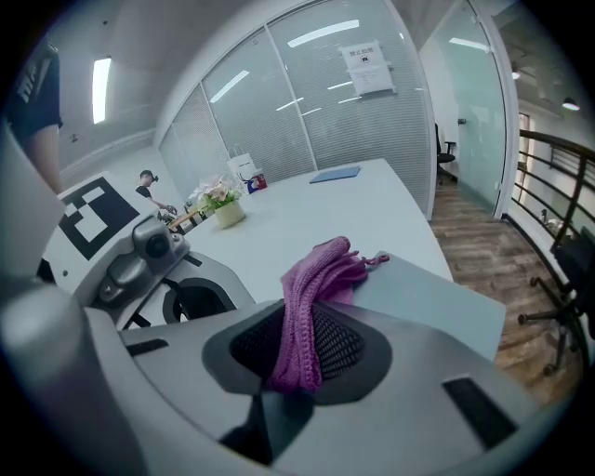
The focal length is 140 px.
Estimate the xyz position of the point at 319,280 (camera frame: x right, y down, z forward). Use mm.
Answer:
(15, 37, 106)

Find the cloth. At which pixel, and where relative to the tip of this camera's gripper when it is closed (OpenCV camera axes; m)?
[320, 280], offset (0.023, -0.016, 0.000)

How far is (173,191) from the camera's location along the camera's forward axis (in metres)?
2.416

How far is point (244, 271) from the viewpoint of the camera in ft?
0.799

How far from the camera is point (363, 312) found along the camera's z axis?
74mm

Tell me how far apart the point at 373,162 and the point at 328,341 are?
2.725 ft

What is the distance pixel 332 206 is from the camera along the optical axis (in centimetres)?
35.0

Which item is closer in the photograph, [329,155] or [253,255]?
[253,255]

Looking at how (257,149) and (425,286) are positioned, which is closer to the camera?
(425,286)

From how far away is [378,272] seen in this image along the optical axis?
141mm

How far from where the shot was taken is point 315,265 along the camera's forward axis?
4.37 inches

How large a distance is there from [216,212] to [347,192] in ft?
1.516

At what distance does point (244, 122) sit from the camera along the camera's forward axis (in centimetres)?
129.9

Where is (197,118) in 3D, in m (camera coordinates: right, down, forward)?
(-1.499, -1.680, 1.424)

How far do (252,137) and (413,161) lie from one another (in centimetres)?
167.5

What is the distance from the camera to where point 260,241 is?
0.320 metres

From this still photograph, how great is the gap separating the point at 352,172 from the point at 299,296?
1.977ft

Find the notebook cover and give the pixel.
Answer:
(429,297)

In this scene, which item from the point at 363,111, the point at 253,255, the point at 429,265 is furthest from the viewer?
the point at 363,111
